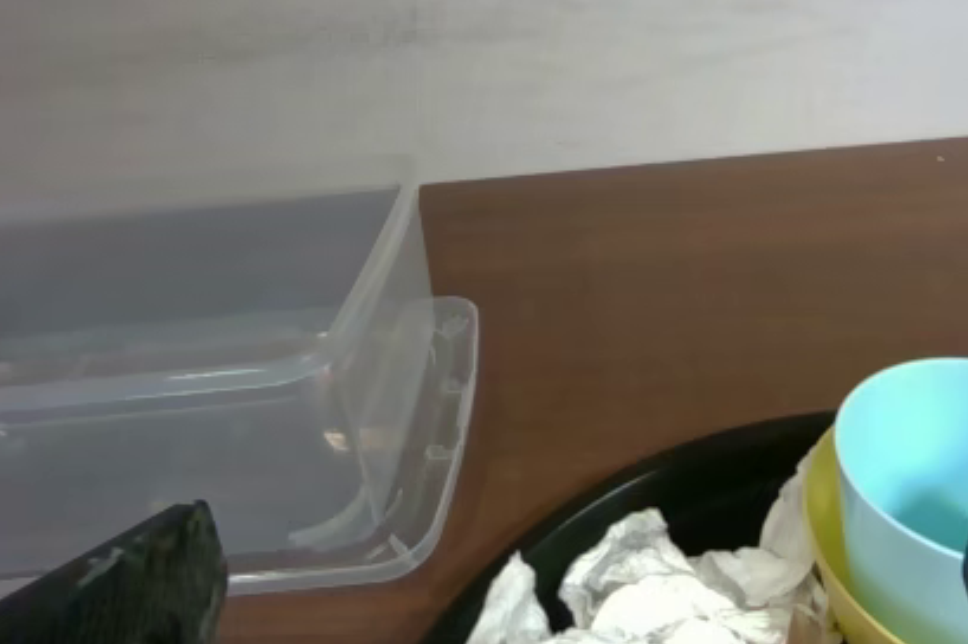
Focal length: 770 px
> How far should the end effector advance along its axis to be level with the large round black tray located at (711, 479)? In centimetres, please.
17.5 centimetres.
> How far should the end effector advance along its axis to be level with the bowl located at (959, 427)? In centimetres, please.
14.8 centimetres.
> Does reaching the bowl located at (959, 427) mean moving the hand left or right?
Right.
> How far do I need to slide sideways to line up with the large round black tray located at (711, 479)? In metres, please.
Right 0.045 metres.
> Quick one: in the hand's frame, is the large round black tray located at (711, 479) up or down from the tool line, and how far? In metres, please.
Down 0.145 metres.
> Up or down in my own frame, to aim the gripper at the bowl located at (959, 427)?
Down.
